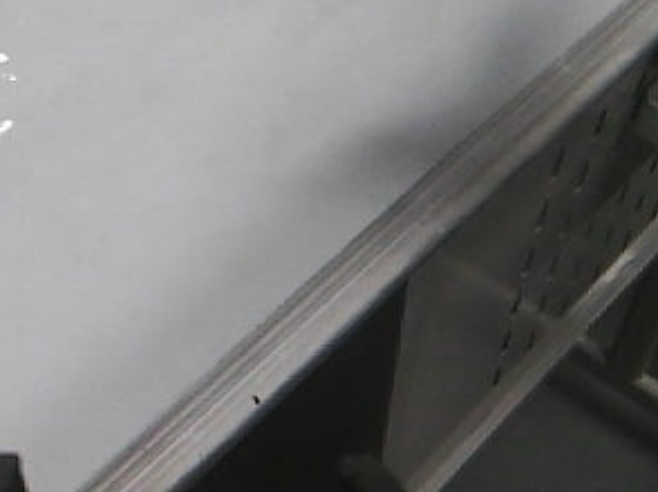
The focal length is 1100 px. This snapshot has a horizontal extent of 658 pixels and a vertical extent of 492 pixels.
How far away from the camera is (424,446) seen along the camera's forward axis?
696 millimetres

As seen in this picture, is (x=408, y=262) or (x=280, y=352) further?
(x=408, y=262)

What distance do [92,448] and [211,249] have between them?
6.3 centimetres

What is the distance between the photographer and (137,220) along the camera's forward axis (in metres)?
0.29

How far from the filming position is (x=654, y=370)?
4.177 feet

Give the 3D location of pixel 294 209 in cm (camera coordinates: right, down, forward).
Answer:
(-1.0, -1.1, 32.4)

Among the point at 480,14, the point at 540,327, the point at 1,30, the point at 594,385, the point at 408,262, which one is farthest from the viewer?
the point at 594,385

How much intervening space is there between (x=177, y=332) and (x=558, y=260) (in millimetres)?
443

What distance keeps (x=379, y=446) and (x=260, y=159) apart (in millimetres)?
326

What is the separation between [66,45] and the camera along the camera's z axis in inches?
10.96

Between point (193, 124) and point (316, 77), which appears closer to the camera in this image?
point (193, 124)

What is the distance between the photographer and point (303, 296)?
32.5 centimetres

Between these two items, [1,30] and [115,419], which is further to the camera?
[115,419]

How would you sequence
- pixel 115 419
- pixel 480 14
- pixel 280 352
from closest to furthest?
pixel 115 419 → pixel 280 352 → pixel 480 14

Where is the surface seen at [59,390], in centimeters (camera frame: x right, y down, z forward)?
(-6.9, 3.7, 28.0)

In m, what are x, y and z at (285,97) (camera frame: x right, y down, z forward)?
(-0.013, -0.043, 0.321)

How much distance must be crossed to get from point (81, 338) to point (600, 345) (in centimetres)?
101.3

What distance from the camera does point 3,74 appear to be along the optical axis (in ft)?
0.88

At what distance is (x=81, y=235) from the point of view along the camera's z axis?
0.927ft

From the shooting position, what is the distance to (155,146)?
0.968ft

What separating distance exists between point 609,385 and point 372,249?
982 mm

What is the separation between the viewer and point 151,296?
296 mm

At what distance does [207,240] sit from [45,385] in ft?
0.20
